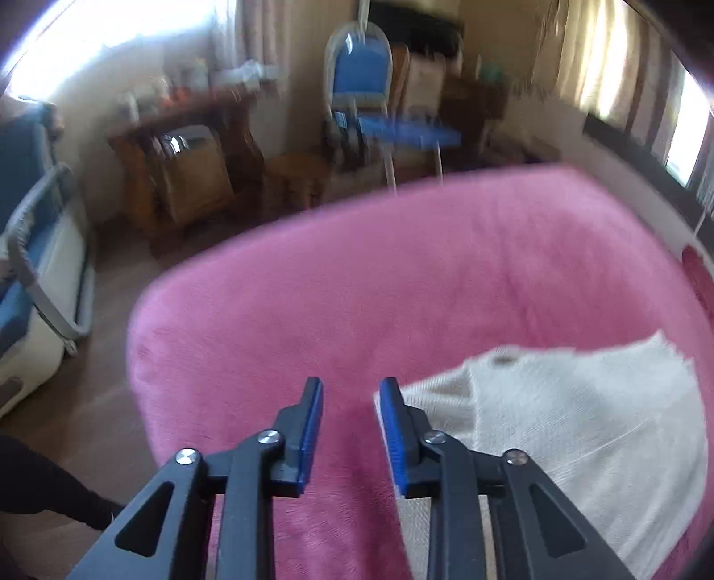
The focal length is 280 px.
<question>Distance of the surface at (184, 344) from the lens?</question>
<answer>0.157 m</answer>
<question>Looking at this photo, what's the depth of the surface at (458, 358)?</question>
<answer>0.164 m</answer>
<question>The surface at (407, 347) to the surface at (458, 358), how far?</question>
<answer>0.035 m</answer>
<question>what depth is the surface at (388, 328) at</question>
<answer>0.180 m</answer>
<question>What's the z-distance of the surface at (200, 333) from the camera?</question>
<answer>0.163 m</answer>
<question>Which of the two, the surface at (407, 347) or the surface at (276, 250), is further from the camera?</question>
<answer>The surface at (276, 250)</answer>
